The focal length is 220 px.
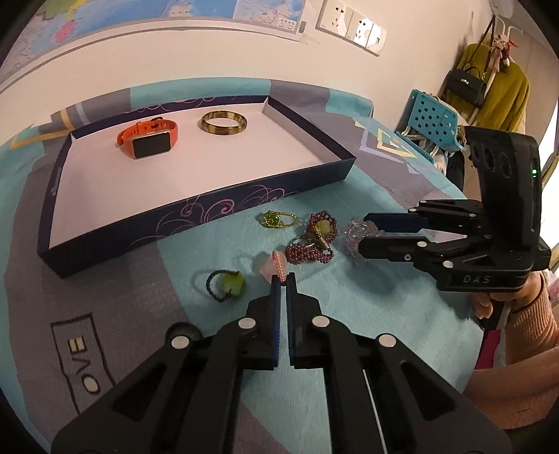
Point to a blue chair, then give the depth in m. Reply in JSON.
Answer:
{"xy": [433, 122], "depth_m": 0.619}

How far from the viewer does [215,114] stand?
0.261 m

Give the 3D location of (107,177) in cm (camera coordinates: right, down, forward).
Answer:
(-16.5, -4.6, 15.1)

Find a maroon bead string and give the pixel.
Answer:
(312,249)

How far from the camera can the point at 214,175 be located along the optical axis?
0.617ft

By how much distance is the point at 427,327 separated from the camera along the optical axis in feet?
0.444

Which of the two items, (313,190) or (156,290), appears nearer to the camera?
(156,290)

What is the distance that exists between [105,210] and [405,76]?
0.889 metres

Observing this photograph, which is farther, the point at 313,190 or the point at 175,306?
the point at 313,190

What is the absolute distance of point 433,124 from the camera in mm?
623

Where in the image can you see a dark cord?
(227, 284)

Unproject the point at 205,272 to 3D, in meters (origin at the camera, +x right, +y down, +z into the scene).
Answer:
(-0.048, 0.030, 0.129)

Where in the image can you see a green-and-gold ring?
(279,219)

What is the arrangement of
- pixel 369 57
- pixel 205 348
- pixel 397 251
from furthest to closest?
pixel 369 57 > pixel 397 251 > pixel 205 348

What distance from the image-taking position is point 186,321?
0.106m

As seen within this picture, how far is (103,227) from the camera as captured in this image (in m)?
0.094

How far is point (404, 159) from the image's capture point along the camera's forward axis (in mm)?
352

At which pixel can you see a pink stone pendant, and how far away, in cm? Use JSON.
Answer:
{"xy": [269, 263], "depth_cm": 14.2}

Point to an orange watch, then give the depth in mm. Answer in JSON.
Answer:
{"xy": [148, 139], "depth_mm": 170}

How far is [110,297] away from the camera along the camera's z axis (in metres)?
0.097

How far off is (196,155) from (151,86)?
179 millimetres

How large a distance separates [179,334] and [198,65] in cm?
36.8

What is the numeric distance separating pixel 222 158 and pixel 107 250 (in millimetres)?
144
